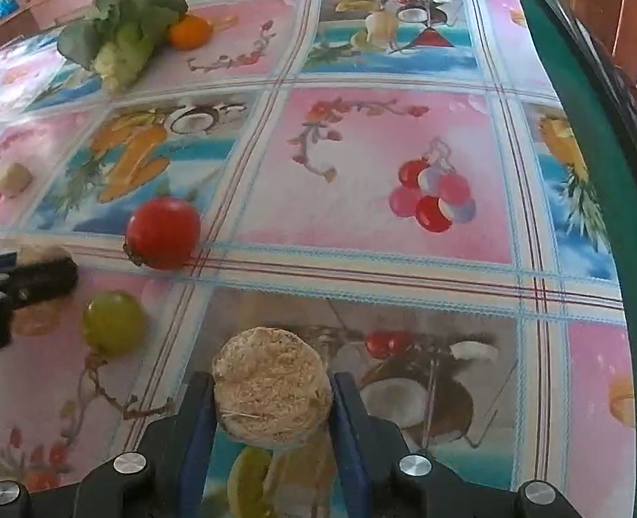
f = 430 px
In the comparison between point (36, 217) and point (18, 132), the closer to the camera is point (36, 217).
In the comparison between point (438, 273) and point (564, 88), the closer to the camera is point (438, 273).
In the comparison between point (64, 166) and point (340, 344), the closer to the camera is point (340, 344).
From where the picture was taken, point (143, 99) is about 28 centimetres away.
A string stretched from point (340, 344) to point (564, 88) would measure 23 centimetres.
The direct distance between point (64, 166) and point (36, 217) works out to 5 centimetres.
